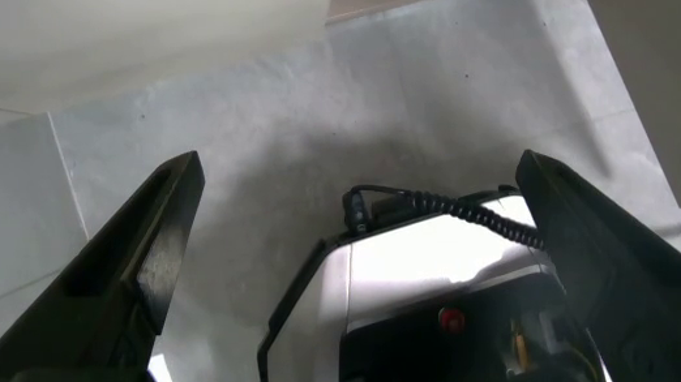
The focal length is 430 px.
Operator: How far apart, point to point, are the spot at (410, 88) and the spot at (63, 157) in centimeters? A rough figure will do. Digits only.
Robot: 58
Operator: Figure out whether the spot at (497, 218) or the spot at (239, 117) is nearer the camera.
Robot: spot at (497, 218)
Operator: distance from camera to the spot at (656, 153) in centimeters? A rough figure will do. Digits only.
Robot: 64
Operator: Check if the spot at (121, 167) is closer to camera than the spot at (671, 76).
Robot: No
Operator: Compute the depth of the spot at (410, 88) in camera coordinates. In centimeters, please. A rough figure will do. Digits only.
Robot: 72
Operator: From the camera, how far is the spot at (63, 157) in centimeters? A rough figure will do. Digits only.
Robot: 66
